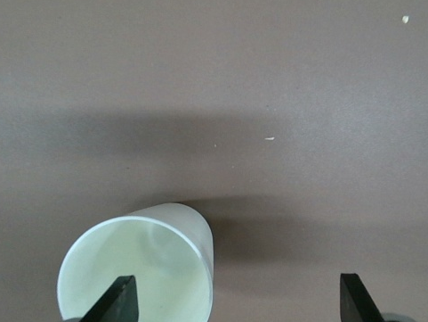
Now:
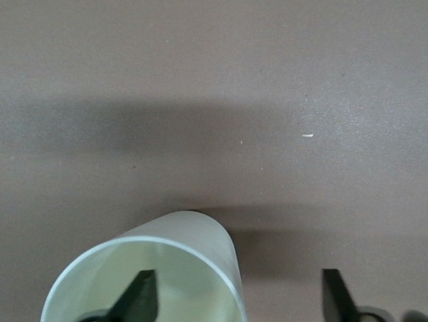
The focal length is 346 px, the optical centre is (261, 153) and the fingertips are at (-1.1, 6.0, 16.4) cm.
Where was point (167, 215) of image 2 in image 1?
[155, 206]
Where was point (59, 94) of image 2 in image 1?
[65, 110]
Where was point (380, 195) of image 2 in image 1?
[332, 186]
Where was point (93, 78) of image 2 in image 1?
[92, 96]
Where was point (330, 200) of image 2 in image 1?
[290, 191]
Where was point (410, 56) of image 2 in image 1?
[352, 71]
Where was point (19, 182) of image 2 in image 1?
[33, 183]
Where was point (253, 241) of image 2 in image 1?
[227, 227]
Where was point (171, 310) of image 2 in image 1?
[160, 284]
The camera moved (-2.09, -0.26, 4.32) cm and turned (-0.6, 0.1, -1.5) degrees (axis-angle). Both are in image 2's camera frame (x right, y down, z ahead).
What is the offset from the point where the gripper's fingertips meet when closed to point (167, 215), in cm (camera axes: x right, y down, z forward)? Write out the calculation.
Match in image 1: (155, 206)
Lens distortion: small, but the parallax is too slight for a reliable depth
Depth ≈ 19.6 cm
Right of the camera = (x − centre x) × depth ÷ focal length = (167 − 261) × 19.6 ÷ 346 = -5.3 cm
Down from the camera = (y − centre y) × depth ÷ focal length = (215 − 153) × 19.6 ÷ 346 = 3.5 cm
Offset = (right, down, depth) − fingertips = (-5.3, 3.5, 19.6) − (-1.1, 6.0, 16.4) = (-4.2, -2.5, 3.2) cm
Between the fingers? no
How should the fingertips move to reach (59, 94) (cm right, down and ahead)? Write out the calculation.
Match in image 1: (65, 110)
Lens distortion: small
Corrected for the turn = (65, 110) rotated by (0.6, -0.1, 1.5) degrees = (65, 101)
Shift in y = 101 − 94 = 7 px, too small to triangulate
Depth ≈ 19.8 cm
Right of the camera = (x − centre x) × depth ÷ focal length = (59 − 261) × 19.8 ÷ 346 = -11.6 cm
Down from the camera = (y − centre y) × depth ÷ focal length = (94 − 153) × 19.8 ÷ 346 = -3.4 cm
Offset = (right, down, depth) − fingertips = (-11.6, -3.4, 19.8) − (-1.1, 6.0, 16.4) = (-10.5, -9.4, 3.4) cm
Between the fingers? no
